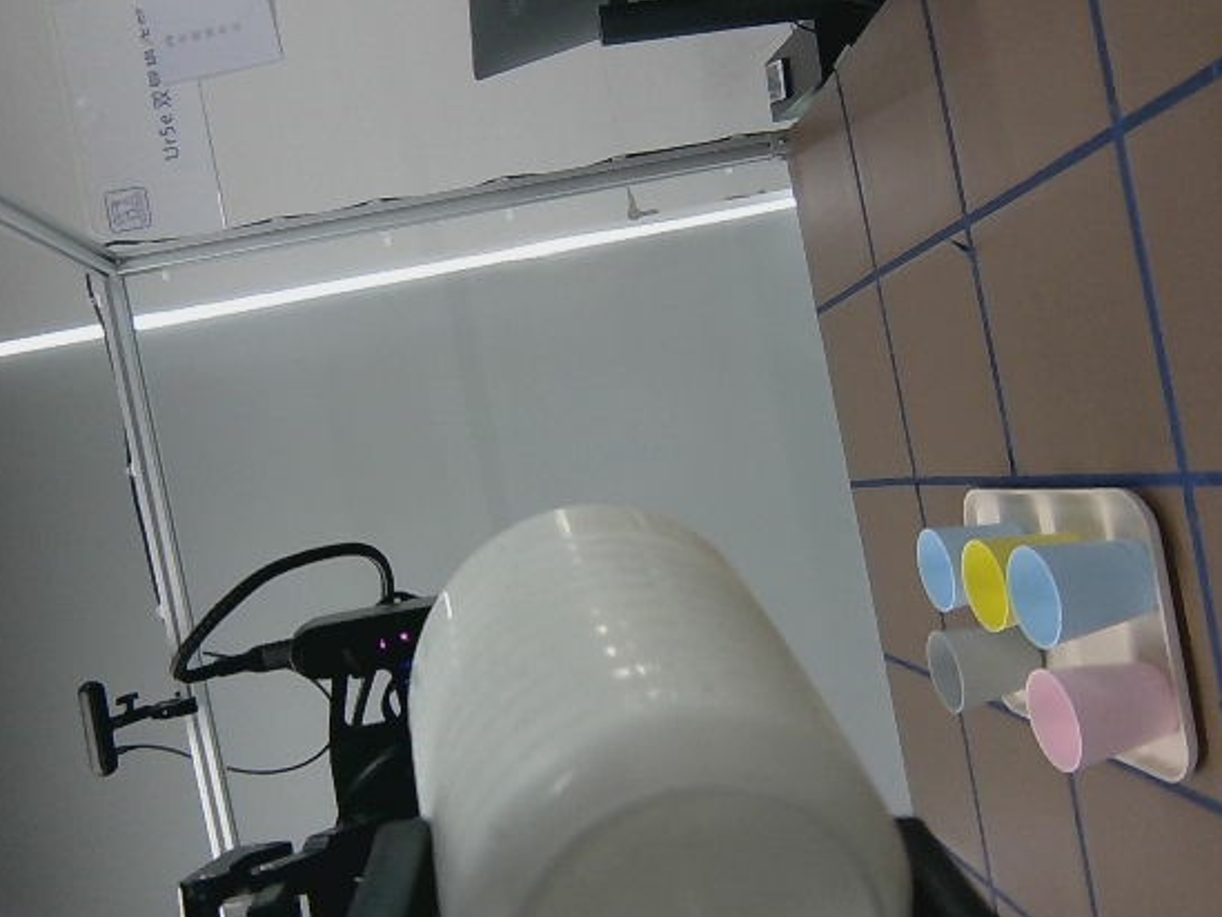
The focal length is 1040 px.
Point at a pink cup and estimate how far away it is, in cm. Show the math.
Position in the image: (1094, 713)
Edge pixels: (1098, 667), (1107, 757)
Span in the image = √((1107 − 1098)² + (757 − 667)²) = 90 px
True span ≈ 6.5 cm
Depth = focal length × true span / span in the image = 1040 × 6.5 / 90 = 75.1 cm
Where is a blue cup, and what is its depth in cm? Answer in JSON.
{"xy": [940, 541], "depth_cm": 92.1}
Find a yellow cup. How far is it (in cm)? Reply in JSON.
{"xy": [984, 557], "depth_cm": 84.9}
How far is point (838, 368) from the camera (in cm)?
136.7
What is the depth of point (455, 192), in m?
1.396
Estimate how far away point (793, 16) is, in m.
1.135
